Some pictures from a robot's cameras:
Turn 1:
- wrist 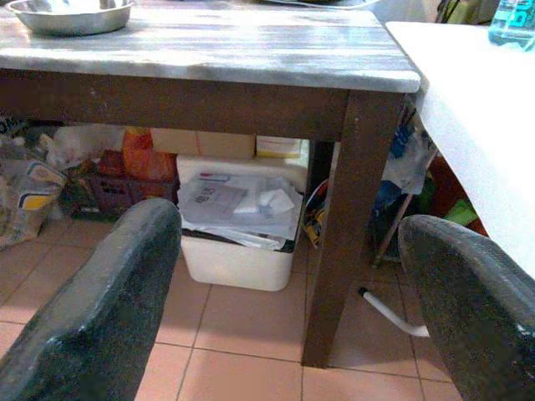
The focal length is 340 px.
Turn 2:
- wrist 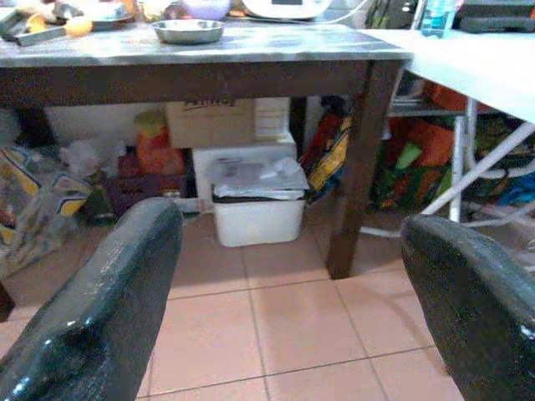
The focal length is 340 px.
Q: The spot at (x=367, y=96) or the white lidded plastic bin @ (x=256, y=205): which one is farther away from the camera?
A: The white lidded plastic bin @ (x=256, y=205) is deeper.
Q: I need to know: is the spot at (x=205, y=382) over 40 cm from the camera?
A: Yes.
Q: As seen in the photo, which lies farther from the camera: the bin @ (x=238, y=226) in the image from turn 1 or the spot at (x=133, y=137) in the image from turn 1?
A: Farther: the spot at (x=133, y=137) in the image from turn 1
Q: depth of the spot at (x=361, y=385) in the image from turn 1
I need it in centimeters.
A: 78.7 cm or so.
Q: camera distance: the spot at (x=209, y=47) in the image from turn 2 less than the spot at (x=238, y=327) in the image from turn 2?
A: Yes.
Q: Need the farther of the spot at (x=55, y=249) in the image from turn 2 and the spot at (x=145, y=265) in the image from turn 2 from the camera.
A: The spot at (x=55, y=249) in the image from turn 2.
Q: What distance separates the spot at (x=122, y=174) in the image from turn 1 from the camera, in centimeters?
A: Maybe 109.3 cm.
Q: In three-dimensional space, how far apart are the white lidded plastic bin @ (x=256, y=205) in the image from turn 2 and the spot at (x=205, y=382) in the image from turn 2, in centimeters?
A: It's about 52.1 cm.
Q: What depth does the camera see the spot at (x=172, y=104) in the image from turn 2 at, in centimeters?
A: The spot at (x=172, y=104) in the image from turn 2 sits about 111.4 cm away.
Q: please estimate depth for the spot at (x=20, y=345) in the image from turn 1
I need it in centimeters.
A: Its depth is about 5.5 cm.
